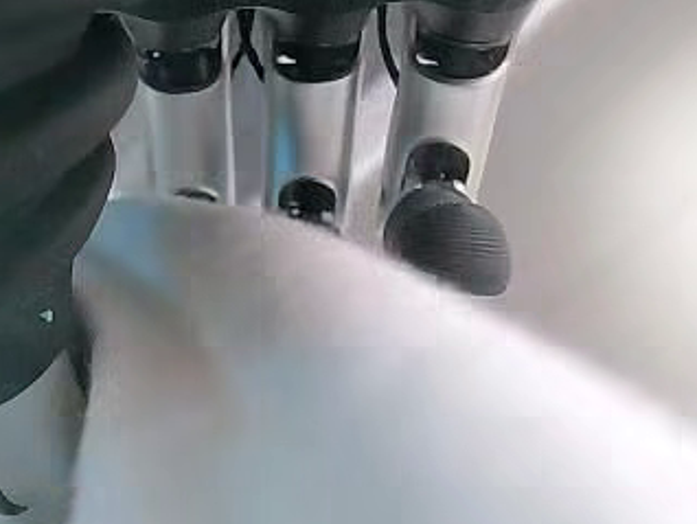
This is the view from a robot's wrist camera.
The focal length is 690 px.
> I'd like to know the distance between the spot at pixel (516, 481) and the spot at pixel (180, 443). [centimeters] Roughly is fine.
5 cm
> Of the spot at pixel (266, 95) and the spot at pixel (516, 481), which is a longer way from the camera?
the spot at pixel (266, 95)
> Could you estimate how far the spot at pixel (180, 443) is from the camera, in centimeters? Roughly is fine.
10 cm
